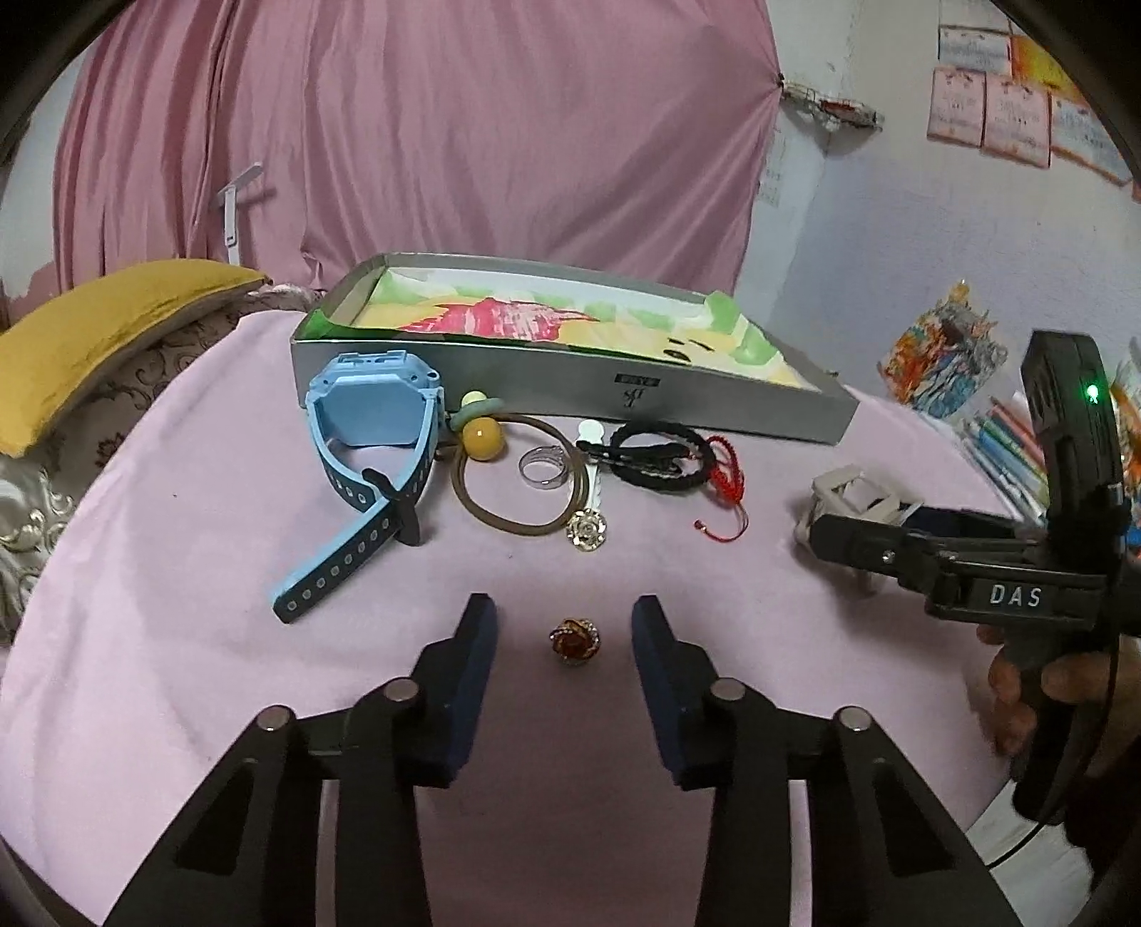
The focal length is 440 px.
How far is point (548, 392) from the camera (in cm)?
19.9
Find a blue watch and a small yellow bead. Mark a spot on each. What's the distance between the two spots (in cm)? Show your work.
Blue watch: pixel (366, 400), depth ≈ 15.2 cm
Small yellow bead: pixel (481, 436), depth ≈ 17.3 cm
Gap in the image plane ≈ 4.4 cm
Depth gap = 17.3 - 15.2 = 2.1 cm
Distance = √(gap in the image plane² + depth gap²) = √(4.4² + 2.1²) = 4.9 cm
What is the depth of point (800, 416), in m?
0.240
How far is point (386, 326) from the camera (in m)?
0.264
